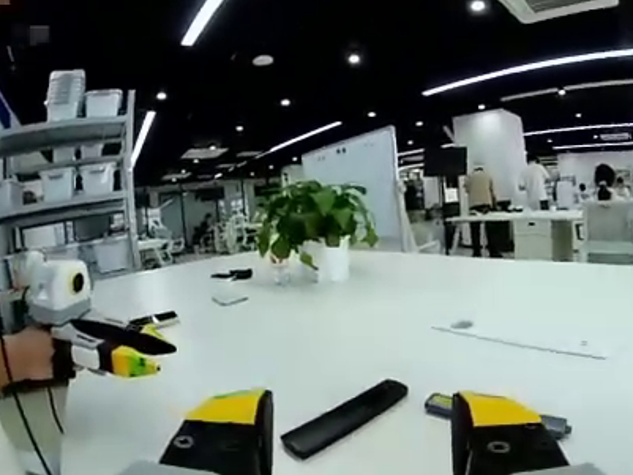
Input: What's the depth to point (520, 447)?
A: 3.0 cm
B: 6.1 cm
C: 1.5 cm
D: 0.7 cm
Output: B
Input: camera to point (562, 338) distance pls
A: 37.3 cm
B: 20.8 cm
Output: A
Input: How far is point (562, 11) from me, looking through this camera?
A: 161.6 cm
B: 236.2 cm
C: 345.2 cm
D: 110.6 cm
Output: A
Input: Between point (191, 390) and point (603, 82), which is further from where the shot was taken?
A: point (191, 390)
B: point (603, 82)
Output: B
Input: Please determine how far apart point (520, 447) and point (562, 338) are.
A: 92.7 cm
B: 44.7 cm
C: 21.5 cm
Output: B
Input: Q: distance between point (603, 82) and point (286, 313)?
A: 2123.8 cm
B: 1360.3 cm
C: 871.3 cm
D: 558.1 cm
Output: D
